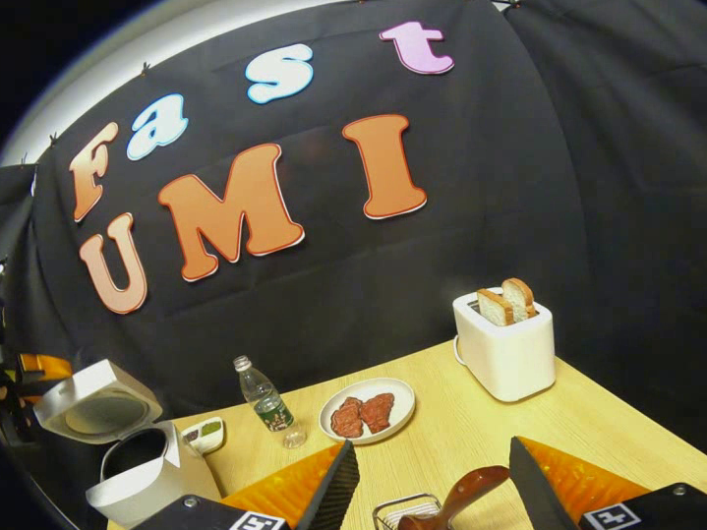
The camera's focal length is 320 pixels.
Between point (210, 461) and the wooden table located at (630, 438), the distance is eighty-one centimetres.
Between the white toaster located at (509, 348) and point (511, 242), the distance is forty-six centimetres.
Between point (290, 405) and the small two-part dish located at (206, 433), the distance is twenty-six centimetres.
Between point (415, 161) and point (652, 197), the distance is sixty centimetres.
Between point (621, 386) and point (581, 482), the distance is ninety-eight centimetres.
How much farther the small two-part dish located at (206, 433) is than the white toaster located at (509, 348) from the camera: twenty-two centimetres.
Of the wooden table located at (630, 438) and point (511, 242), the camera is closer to the wooden table located at (630, 438).
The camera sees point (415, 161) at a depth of seventy-three centimetres.
